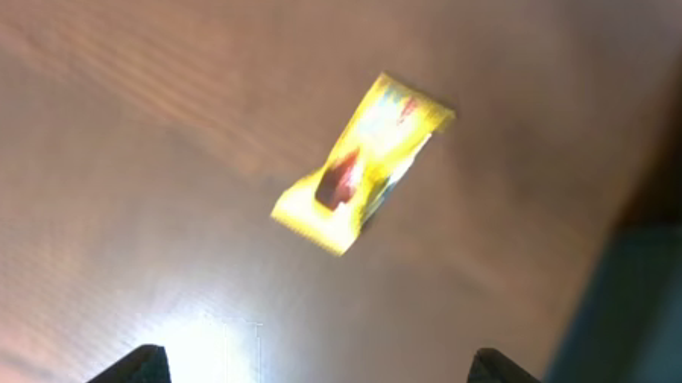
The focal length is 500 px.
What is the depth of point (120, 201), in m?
0.345
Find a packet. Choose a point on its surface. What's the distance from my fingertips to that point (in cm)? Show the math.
Where the fingertips would meet: at (310, 373), depth ≈ 9.5 cm
Packet: at (327, 205), depth ≈ 30.9 cm
Forward = object depth - fingertip depth = 30.9 - 9.5 = 21.4 cm
Right of the fingertips ≈ 0.9 cm
Down from the fingertips ≈ -2.9 cm
Total distance = sqrt(forward^2 + right^2 + down^2) = sqrt(21.4^2 + 0.9^2 + (-2.9)^2) = 21.6 cm
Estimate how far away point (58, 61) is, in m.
0.359
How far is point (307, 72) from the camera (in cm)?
34.6
